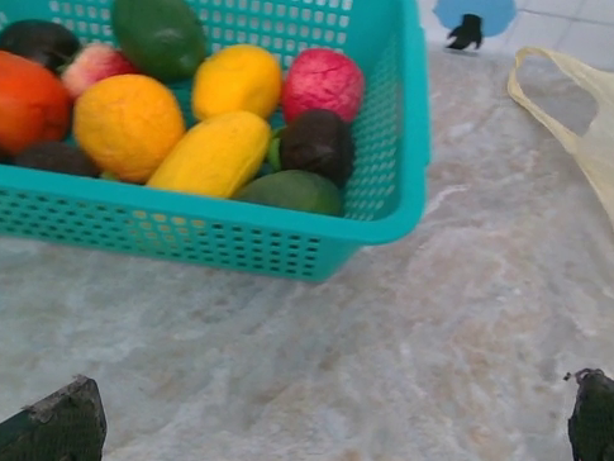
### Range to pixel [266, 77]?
About 0.386 m from the camera.

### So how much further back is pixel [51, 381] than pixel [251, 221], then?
Pixel [51, 381] is 0.049 m farther back.

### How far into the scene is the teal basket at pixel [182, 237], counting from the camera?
Maybe 0.297 m.

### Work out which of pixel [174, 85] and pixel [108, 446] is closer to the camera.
Should be pixel [108, 446].

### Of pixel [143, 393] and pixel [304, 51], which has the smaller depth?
Pixel [143, 393] is in front.

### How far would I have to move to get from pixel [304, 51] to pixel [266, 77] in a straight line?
They're about 0.040 m apart.

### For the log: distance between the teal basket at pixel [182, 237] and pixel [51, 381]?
Close to 0.111 m.

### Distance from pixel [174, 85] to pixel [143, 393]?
Straight line: 0.242 m.

